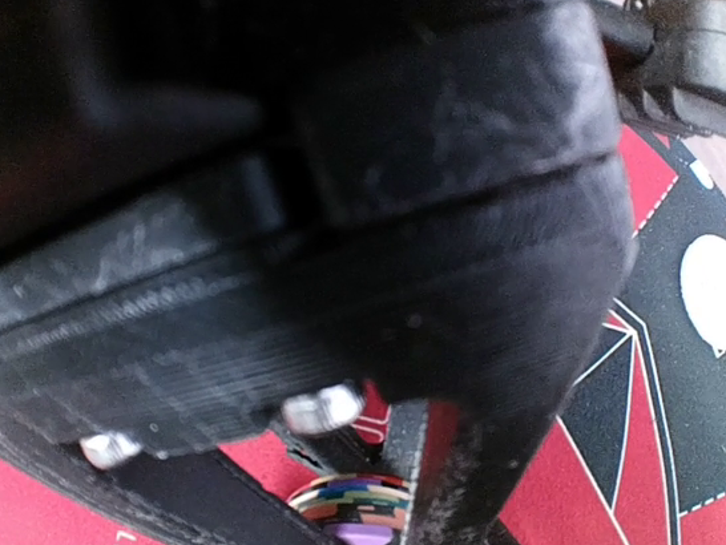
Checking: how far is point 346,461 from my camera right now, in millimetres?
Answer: 86
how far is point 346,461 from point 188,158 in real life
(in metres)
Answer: 0.077
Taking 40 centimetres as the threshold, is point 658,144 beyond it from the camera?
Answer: no
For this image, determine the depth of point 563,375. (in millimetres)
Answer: 33
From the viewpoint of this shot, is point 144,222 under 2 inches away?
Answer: yes
